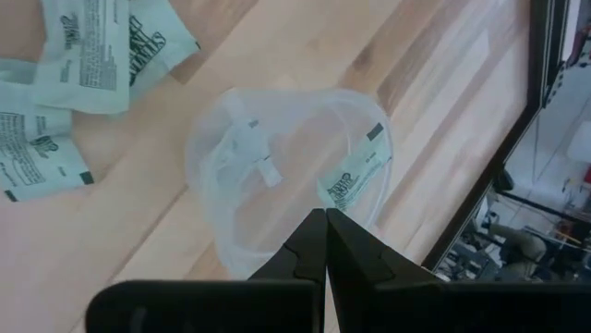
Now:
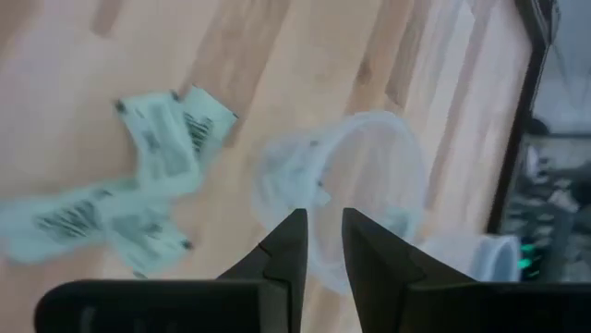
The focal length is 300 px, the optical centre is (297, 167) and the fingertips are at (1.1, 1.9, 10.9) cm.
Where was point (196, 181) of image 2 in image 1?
[121, 105]
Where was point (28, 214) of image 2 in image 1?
out of view
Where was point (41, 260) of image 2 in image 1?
out of view
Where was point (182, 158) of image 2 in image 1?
[109, 70]
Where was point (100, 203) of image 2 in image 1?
out of view
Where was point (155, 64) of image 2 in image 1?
out of view
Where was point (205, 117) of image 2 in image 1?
[156, 29]
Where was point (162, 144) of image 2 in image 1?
[84, 41]
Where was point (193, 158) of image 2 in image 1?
[127, 76]
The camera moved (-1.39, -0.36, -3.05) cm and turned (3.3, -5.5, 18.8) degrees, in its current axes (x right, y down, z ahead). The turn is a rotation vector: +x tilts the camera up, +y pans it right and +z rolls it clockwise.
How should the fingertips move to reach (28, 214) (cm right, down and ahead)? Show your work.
In image 1: out of view, so can't triangulate
Depth ≈ 14.5 cm
Right of the camera ≈ -13.2 cm
Down from the camera ≈ 2.3 cm
From the fingertips = (right, down, depth) − fingertips = (-13.2, 2.3, 14.5) − (1.1, 1.9, 10.9) = (-14.3, 0.4, 3.6) cm
Between the fingers? no
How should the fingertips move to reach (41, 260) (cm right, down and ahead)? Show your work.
In image 1: out of view, so can't triangulate
Depth ≈ 15.0 cm
Right of the camera ≈ -13.0 cm
Down from the camera ≈ 4.7 cm
From the fingertips = (right, down, depth) − fingertips = (-13.0, 4.7, 15.0) − (1.1, 1.9, 10.9) = (-14.1, 2.8, 4.1) cm
Between the fingers? no
